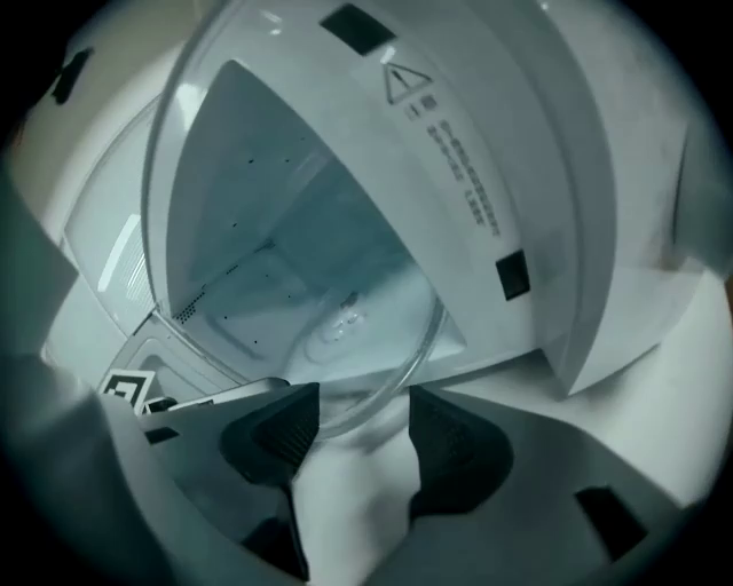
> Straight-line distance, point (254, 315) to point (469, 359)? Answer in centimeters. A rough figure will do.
approx 32 cm
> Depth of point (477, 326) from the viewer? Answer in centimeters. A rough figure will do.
Roughly 9 cm from the viewpoint.
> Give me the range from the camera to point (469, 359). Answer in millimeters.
102 mm, roughly.
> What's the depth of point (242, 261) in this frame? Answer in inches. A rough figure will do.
It's roughly 11 in from the lens.
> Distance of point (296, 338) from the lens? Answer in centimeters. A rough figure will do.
Its depth is about 30 cm.
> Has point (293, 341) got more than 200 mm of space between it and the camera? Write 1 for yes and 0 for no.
1
